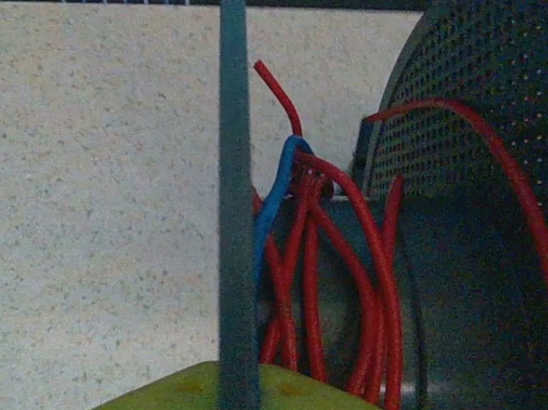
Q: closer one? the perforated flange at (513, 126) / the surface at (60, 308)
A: The perforated flange at (513, 126)
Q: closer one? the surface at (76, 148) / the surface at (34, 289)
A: The surface at (34, 289)
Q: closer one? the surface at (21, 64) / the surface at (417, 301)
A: The surface at (417, 301)
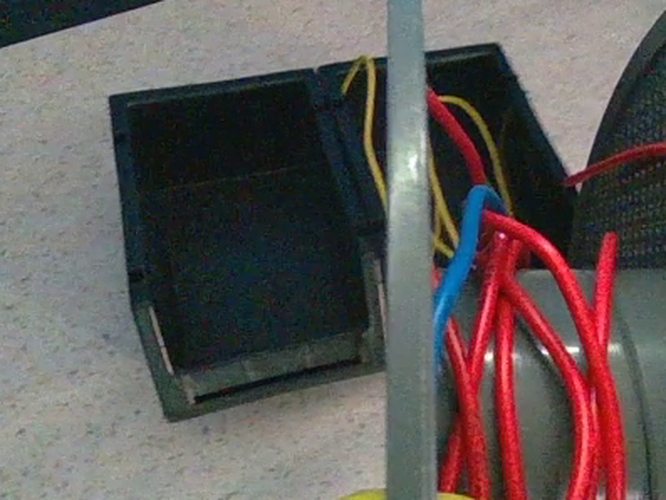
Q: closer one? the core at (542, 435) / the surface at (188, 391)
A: The core at (542, 435)
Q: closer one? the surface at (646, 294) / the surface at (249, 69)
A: The surface at (646, 294)
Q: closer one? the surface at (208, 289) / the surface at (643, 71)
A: The surface at (643, 71)
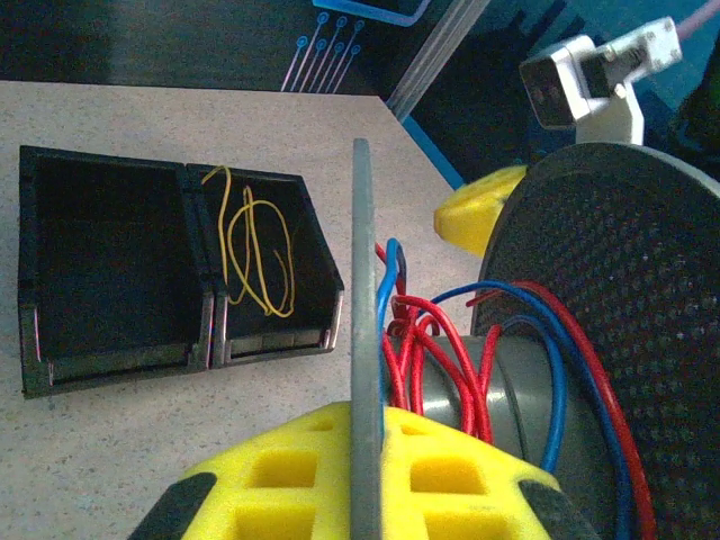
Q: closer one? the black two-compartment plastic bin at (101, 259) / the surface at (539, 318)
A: The surface at (539, 318)
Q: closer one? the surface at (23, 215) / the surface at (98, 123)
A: The surface at (23, 215)
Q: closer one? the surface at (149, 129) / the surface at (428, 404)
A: The surface at (428, 404)
